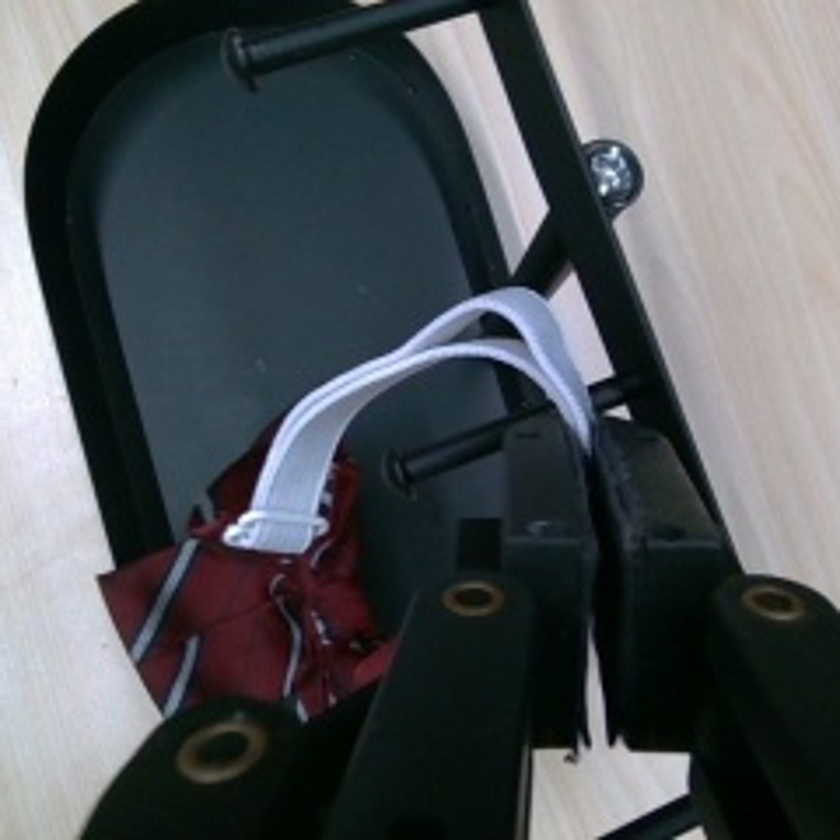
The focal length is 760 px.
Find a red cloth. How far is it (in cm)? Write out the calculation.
Position in the image: (243, 621)
Endpoints: (158, 698), (353, 527)
Size in the image = √((353 − 158)² + (698 − 527)²) = 259 px
Actual size ≈ 8.7 cm
Distance from the camera = focal length × actual size ÷ size in the image = 760 × 8.7 ÷ 259 = 25.5 cm
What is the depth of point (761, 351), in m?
0.324
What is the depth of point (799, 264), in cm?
33.0
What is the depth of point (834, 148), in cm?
33.8
